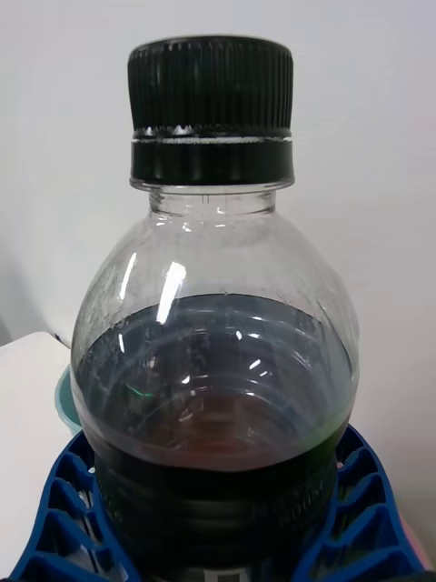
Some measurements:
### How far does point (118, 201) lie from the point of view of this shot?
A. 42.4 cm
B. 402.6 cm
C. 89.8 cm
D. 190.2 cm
A

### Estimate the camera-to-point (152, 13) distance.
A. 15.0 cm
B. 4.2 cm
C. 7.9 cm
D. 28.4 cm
D

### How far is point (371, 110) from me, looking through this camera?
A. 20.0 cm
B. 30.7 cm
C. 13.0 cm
A

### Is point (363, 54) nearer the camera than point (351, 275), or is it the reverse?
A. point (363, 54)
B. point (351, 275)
A

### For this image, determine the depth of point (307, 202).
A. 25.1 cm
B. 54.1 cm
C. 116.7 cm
A

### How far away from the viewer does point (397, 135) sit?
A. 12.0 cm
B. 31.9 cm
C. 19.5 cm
C

